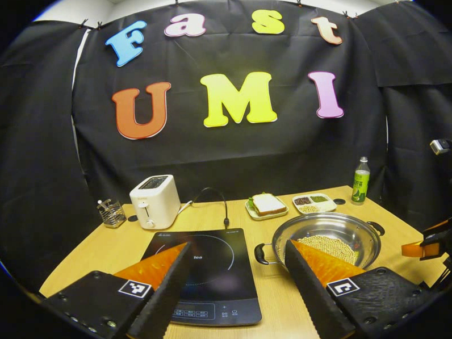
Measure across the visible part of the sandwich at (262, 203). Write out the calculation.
True size: about 11.3 cm
Opposite edges: (250, 206), (280, 201)
Size in the image = sqrt((280 - 250)^2 + (206 - 201)^2) = 30 px
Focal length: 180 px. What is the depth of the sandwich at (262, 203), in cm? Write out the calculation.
Distance = focal length * true size / size in the image = 180 * 11.3 / 30 = 67.8 cm
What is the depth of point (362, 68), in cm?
71.0
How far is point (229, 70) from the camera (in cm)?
73.7
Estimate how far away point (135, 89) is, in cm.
67.7
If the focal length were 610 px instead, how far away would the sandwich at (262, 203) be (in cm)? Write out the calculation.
Distance = focal length * true size / size in the image = 610 * 11.3 / 30 = 229.8 cm
